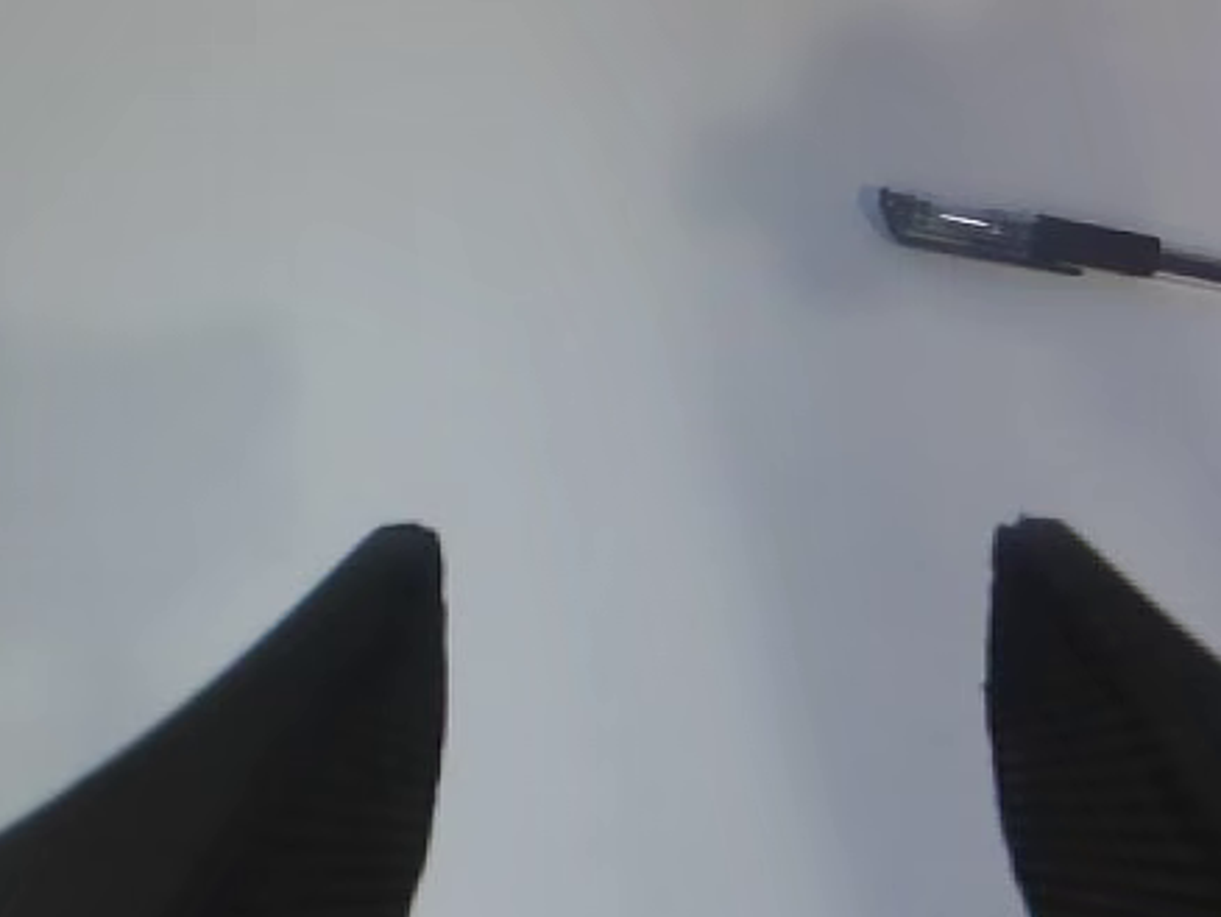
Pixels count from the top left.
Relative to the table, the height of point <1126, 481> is 0.0 inches.
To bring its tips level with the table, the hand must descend 7.8 inches.
